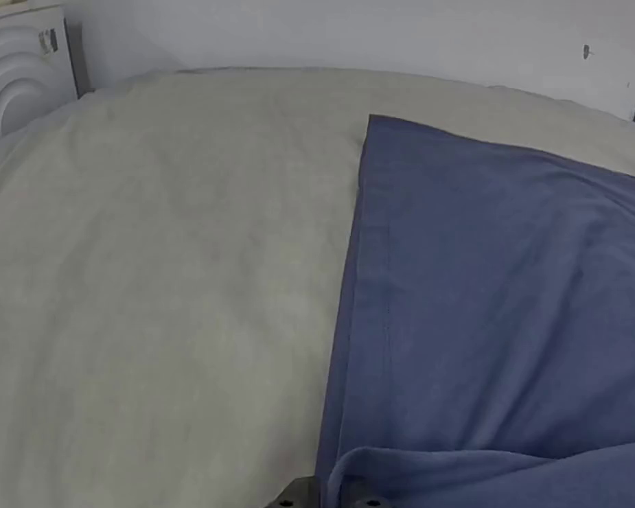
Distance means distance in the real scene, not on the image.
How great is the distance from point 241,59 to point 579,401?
122.1 cm

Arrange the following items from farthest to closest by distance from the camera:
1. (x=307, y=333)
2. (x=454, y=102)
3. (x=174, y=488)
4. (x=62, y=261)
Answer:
(x=454, y=102) > (x=62, y=261) > (x=307, y=333) > (x=174, y=488)

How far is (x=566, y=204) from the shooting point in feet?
1.002

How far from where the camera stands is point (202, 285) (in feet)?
0.785

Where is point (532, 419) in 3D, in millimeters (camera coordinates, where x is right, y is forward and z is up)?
(98, 148, -72)

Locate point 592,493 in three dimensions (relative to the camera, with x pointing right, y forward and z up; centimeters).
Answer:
(10.8, 10.7, -8.9)

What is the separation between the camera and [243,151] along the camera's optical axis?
0.427 metres

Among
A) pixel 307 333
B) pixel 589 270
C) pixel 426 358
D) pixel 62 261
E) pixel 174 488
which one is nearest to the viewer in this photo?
pixel 174 488

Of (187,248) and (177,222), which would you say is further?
(177,222)

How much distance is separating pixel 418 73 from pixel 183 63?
72.5 centimetres

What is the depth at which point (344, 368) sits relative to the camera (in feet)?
0.595

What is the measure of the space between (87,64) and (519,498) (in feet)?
5.224

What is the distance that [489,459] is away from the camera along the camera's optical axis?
12.3 centimetres

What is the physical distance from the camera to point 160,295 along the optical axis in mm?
233

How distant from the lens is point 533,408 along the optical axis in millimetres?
152

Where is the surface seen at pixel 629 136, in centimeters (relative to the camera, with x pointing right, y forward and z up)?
(67.3, 65.9, 28.3)

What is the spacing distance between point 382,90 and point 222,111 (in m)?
0.330

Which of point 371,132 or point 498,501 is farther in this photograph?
point 371,132

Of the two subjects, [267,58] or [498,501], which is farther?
[267,58]

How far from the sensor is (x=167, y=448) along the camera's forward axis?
0.150m

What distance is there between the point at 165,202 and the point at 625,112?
133.1 centimetres

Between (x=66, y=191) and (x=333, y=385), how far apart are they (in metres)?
0.372

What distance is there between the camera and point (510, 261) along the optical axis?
240 mm
